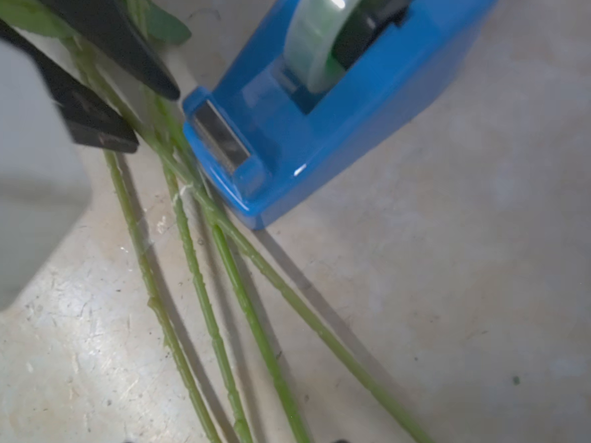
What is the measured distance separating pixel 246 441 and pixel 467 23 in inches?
6.21

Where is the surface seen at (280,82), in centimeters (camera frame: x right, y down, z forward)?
(-0.6, -4.5, 12.1)

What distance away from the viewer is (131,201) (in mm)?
151

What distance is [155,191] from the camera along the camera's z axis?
0.152 m

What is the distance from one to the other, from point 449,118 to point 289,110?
7.8 cm

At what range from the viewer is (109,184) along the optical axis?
152mm

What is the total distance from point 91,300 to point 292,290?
0.315 feet

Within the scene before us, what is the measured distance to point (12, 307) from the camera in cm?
14.3

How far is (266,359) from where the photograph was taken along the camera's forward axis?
0.463 ft

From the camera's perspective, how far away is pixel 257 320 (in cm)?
14.3

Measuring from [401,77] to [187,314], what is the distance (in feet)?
0.385

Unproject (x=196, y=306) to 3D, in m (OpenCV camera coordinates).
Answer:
(-0.046, 0.036, 0.145)

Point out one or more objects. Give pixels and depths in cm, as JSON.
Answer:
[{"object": "stems", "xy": [213, 334], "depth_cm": 14.2}]

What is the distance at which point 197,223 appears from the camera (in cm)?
15.0

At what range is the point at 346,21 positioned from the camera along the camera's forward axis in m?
0.104
